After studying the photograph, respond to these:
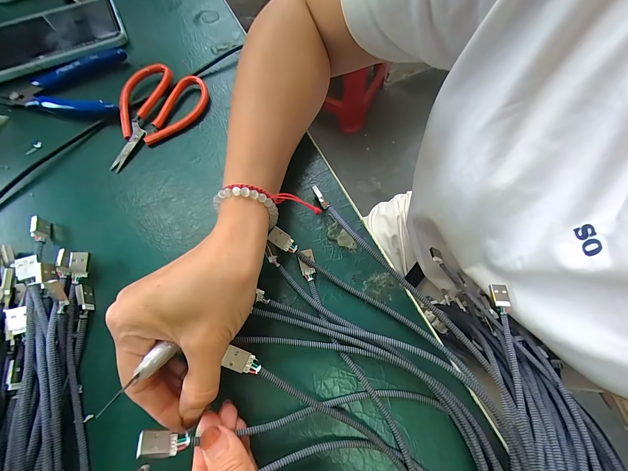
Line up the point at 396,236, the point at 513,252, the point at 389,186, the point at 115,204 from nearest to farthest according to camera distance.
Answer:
the point at 513,252 → the point at 115,204 → the point at 396,236 → the point at 389,186

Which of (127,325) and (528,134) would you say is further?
(528,134)

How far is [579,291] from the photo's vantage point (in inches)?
7.76

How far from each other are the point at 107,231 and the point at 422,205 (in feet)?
0.928

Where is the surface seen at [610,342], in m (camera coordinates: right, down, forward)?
(0.183, 0.066, 0.181)

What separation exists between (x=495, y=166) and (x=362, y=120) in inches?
39.64

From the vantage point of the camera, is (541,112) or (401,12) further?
(401,12)

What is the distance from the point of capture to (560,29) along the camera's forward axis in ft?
0.506

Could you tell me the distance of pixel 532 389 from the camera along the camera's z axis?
216mm

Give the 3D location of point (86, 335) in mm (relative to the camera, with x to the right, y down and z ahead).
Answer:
(-163, 72, 210)

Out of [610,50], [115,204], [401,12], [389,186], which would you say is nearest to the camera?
[610,50]

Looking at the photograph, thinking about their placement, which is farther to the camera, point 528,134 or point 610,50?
point 528,134

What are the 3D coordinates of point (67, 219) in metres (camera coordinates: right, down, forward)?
(-0.205, -0.013, 0.244)

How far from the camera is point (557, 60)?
0.535ft

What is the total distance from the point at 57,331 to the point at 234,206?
0.485 ft

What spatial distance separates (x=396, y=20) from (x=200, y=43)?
21.8 cm

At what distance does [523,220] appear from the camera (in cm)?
20.9

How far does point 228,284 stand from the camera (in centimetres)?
16.1

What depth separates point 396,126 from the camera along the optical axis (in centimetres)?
116.1

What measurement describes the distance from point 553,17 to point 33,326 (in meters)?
0.360

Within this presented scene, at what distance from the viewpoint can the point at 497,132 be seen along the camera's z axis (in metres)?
0.193

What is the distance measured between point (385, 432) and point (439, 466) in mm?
36

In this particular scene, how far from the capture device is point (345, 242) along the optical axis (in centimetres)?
22.8
